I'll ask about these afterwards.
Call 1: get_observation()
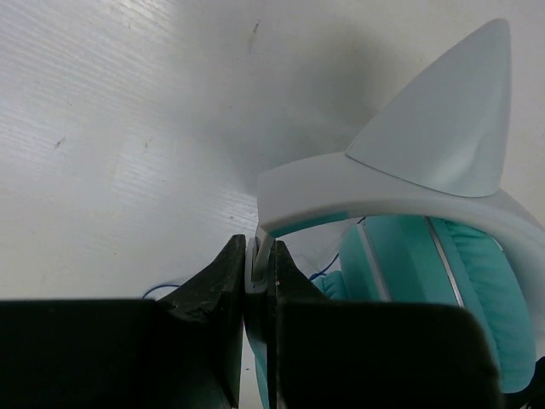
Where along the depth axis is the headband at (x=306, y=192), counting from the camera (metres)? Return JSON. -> {"answer_m": 0.101}
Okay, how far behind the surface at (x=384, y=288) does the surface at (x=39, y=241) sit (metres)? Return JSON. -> {"answer_m": 0.116}
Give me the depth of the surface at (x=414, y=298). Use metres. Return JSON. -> {"answer_m": 0.108}
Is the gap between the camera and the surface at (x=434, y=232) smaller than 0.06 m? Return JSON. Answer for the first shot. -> {"answer": false}
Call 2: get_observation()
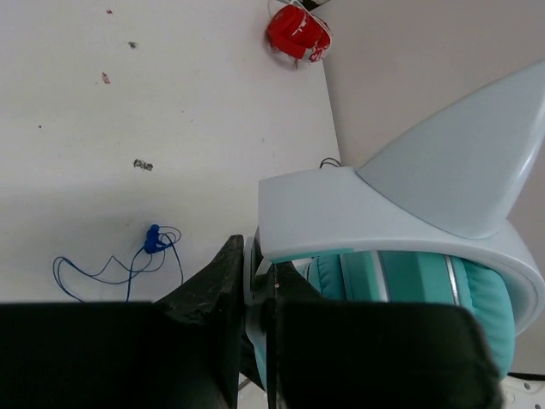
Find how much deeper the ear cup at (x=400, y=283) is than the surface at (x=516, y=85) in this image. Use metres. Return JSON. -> {"answer_m": 0.026}
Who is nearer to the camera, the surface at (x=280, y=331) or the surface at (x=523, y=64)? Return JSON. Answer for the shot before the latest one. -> {"answer": "surface at (x=280, y=331)"}
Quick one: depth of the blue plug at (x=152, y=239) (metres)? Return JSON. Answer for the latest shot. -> {"answer_m": 0.461}
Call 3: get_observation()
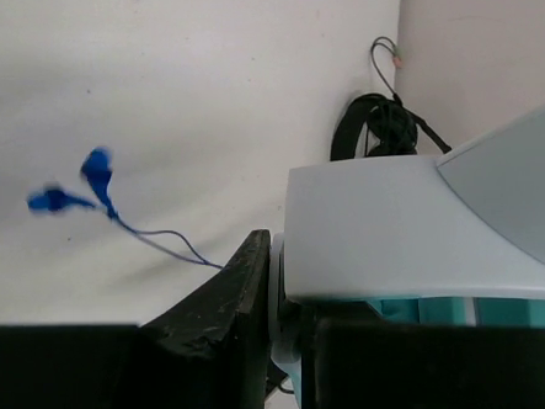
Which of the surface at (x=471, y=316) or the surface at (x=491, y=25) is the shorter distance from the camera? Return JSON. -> {"answer": "surface at (x=471, y=316)"}
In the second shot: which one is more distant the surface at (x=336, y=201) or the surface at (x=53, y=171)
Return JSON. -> {"answer": "surface at (x=53, y=171)"}
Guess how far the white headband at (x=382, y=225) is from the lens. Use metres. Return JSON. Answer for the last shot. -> {"answer_m": 0.090}
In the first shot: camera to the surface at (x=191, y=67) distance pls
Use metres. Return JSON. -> {"answer_m": 0.195}
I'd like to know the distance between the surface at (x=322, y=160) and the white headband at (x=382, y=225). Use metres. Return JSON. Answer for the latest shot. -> {"answer_m": 0.590}
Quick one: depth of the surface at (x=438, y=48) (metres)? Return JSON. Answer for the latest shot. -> {"answer_m": 0.781}
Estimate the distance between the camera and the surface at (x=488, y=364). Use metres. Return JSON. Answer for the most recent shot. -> {"answer_m": 0.033}
